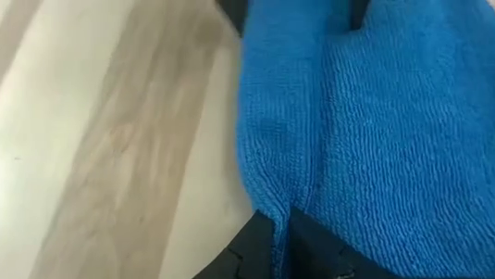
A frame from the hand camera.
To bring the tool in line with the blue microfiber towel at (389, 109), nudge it right.
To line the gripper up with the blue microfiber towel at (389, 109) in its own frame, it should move 42 mm right and 38 mm up.
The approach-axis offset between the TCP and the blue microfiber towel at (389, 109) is 12 mm.
